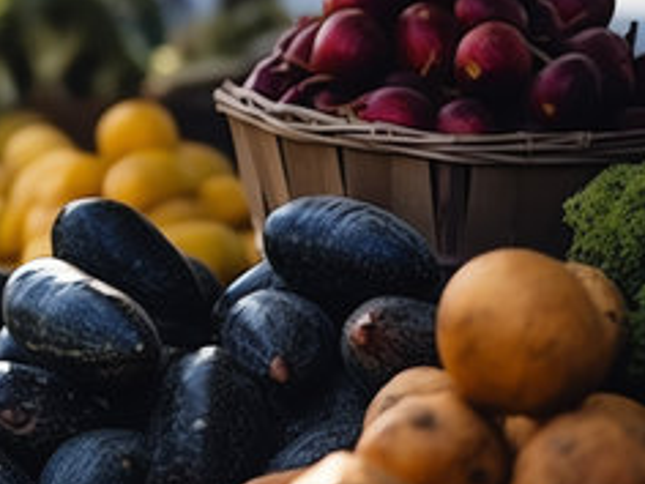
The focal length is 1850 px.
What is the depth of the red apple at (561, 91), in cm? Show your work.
Edges: (567, 52), (567, 130)
Actual size ≈ 11.2 cm
Size in the image = 130 − 52 = 78 px
Distance = focal length × actual size ÷ size in the image = 1850 × 11.2 ÷ 78 = 265.6 cm
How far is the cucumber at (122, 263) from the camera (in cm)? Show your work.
Edges: (56, 216), (211, 330)
Actual size ≈ 29.4 cm
Size in the image = √((211 − 56)² + (330 − 216)²) = 192 px
Distance = focal length × actual size ÷ size in the image = 1850 × 29.4 ÷ 192 = 283.3 cm
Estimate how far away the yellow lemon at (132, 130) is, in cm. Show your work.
Edges: (95, 143), (177, 125)
Actual size ≈ 17.3 cm
Size in the image = √((177 − 95)² + (143 − 125)²) = 84 px
Distance = focal length × actual size ÷ size in the image = 1850 × 17.3 ÷ 84 = 381.0 cm
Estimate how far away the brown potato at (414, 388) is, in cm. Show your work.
Edges: (362, 424), (453, 384)
Actual size ≈ 11.7 cm
Size in the image = √((453 − 362)² + (424 − 384)²) = 99 px
Distance = focal length × actual size ÷ size in the image = 1850 × 11.7 ÷ 99 = 218.6 cm
